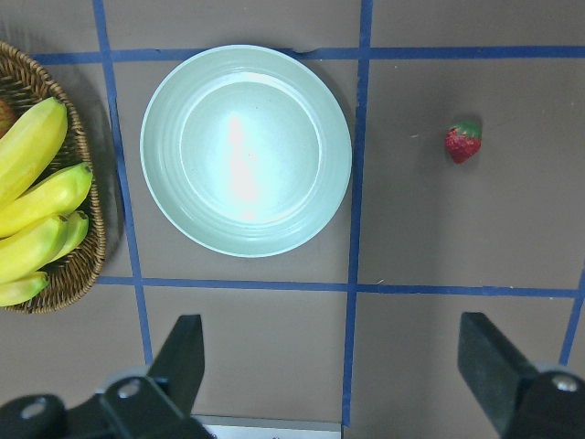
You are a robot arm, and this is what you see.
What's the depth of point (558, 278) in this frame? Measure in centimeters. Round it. 44 cm
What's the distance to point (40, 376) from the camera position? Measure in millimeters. 537 mm
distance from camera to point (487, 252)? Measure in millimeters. 439 mm
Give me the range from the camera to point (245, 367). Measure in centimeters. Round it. 51 cm
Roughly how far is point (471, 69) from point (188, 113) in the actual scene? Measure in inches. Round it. 10 in
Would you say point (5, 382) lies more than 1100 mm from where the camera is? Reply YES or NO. NO
